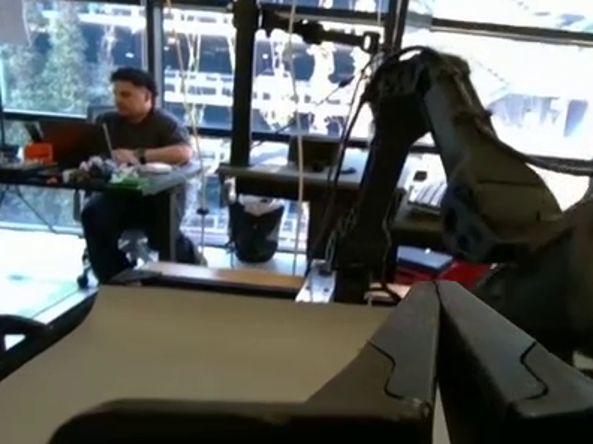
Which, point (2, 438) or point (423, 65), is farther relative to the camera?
point (2, 438)

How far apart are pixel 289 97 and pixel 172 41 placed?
2.686 feet

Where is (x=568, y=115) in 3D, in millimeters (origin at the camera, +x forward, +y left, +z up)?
(3059, -1850, 729)

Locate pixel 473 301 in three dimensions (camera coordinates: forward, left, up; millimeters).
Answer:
(89, -34, -15)

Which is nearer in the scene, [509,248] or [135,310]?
[509,248]

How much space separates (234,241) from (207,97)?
0.98 metres

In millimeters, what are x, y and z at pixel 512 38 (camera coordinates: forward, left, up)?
(3004, -1421, 1219)

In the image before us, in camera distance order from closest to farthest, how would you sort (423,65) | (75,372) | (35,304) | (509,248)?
(509,248) < (423,65) < (75,372) < (35,304)

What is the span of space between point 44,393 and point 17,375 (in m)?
0.05

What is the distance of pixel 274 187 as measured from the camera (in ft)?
3.84

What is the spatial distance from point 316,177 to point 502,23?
8.396ft

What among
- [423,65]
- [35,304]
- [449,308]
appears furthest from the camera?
[35,304]

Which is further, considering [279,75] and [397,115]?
[279,75]

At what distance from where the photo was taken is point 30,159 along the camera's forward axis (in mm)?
2247

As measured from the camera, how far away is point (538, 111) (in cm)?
309.3

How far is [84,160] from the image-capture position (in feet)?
7.57

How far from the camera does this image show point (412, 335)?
0.07 m

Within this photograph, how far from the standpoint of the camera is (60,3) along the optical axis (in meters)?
3.27

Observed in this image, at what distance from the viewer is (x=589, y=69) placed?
2.96 m

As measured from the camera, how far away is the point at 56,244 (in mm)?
3485

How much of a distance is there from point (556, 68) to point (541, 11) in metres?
0.38

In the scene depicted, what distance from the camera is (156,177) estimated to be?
2207 mm
